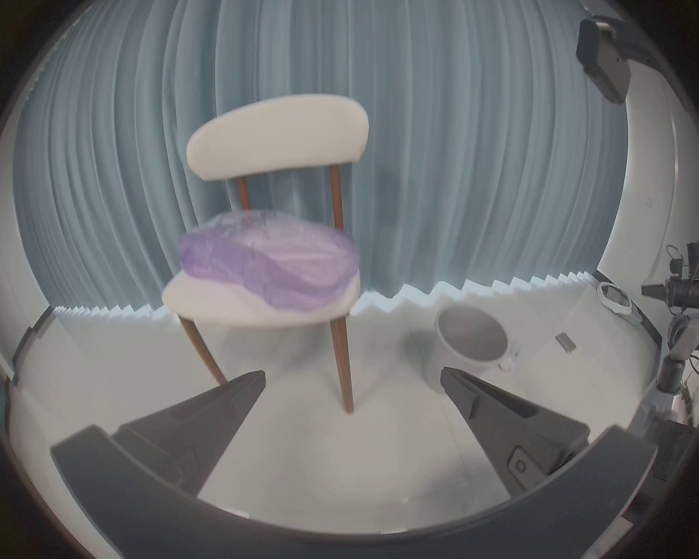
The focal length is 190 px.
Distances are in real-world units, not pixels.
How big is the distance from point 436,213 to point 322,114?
557 mm

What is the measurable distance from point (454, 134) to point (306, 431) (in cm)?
111.0

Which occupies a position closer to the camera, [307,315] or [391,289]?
[307,315]

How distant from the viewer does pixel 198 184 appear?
514mm

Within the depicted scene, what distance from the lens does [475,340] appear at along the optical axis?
56.0cm

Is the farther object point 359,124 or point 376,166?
point 376,166

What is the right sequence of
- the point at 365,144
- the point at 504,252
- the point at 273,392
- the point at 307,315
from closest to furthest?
the point at 307,315, the point at 365,144, the point at 273,392, the point at 504,252

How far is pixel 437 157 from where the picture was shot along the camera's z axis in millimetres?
613

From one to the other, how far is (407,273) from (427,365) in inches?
17.91

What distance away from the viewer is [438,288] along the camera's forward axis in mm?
979

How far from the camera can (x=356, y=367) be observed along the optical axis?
0.63m

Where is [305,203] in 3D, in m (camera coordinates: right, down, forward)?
(-0.153, -0.272, 0.641)

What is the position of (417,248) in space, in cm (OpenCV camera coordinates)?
(31.8, -13.8, 82.8)

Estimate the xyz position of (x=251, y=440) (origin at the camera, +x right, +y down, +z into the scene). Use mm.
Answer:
(-277, 464, 402)

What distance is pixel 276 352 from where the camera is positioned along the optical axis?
69.0cm

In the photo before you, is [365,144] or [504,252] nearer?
[365,144]

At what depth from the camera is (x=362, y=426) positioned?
45.7 centimetres

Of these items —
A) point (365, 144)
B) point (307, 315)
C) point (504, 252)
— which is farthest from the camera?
point (504, 252)

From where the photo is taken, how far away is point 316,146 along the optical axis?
43.3 cm

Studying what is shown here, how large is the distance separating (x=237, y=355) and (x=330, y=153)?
2.605 feet

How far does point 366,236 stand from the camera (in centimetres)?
75.0

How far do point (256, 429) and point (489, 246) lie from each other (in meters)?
1.21

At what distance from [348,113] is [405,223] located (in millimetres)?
434
